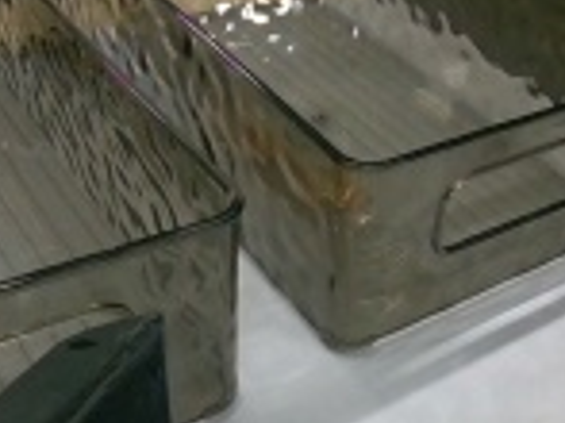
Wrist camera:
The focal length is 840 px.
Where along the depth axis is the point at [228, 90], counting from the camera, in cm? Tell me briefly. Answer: Seen from the camera, the point at [228, 90] lies at a depth of 28.6 cm.
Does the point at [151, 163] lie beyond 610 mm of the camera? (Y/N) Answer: N
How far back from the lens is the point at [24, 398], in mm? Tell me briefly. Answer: In camera coordinates, the point at [24, 398] has a depth of 82 mm.
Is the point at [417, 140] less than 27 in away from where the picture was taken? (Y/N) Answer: Y
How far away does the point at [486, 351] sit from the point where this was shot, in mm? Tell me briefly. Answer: Seen from the camera, the point at [486, 351] lies at a depth of 281 mm.
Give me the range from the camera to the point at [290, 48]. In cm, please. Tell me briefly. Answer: From the viewpoint of this photo, the point at [290, 48] is 45.5 cm away.
